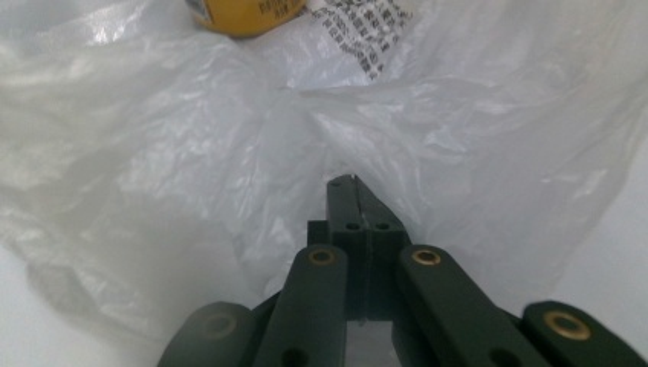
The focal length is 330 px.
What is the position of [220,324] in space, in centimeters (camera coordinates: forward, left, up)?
(5.5, 1.7, -2.4)

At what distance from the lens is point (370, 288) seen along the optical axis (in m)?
0.078

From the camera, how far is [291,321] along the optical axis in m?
0.053

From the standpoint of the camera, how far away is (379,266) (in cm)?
7.8

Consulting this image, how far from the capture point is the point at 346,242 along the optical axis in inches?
3.08

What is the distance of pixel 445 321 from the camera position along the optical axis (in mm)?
53

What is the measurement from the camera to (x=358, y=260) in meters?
0.079

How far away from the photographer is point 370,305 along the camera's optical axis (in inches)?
3.09

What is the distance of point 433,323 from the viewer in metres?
0.055

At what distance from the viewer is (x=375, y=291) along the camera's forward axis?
0.257 ft
